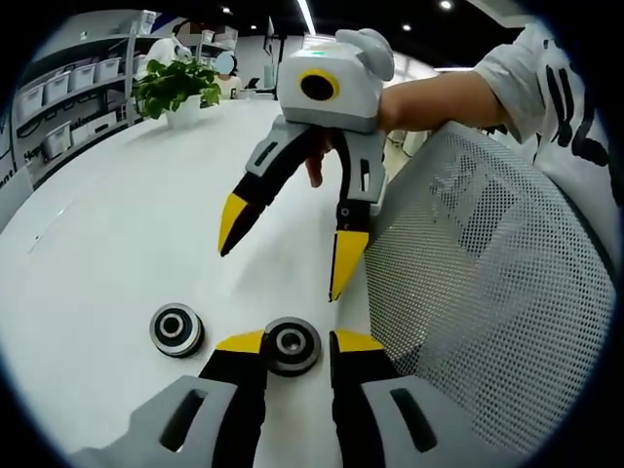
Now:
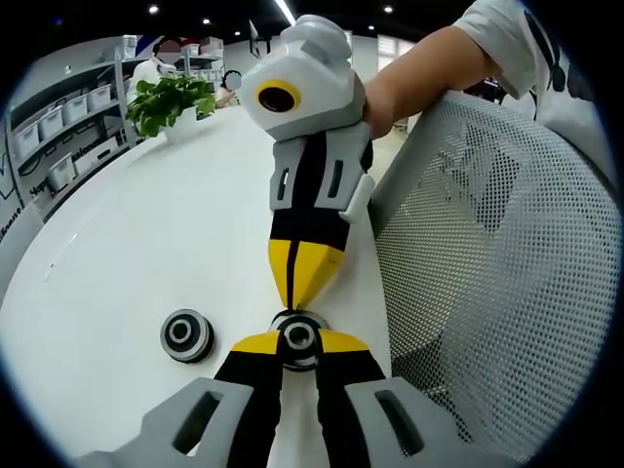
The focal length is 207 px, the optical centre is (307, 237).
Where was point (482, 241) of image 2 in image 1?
[463, 264]
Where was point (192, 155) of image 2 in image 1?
[190, 144]
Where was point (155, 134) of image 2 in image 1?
[157, 116]
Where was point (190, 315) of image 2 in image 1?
[182, 310]
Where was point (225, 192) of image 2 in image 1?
[221, 188]
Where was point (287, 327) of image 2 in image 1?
[279, 332]
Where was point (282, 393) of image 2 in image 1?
[266, 392]
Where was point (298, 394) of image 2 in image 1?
[283, 392]
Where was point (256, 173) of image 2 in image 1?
hidden
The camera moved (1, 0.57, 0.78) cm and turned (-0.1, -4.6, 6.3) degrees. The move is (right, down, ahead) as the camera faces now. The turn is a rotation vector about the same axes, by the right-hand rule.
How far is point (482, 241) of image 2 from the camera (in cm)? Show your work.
In image 1: (463, 264)
Lens distortion: too large to triangulate
Depth: about 11.8 cm
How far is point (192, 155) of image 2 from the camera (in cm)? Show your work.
In image 1: (190, 144)
Lens distortion: too large to triangulate
Depth: about 45.8 cm
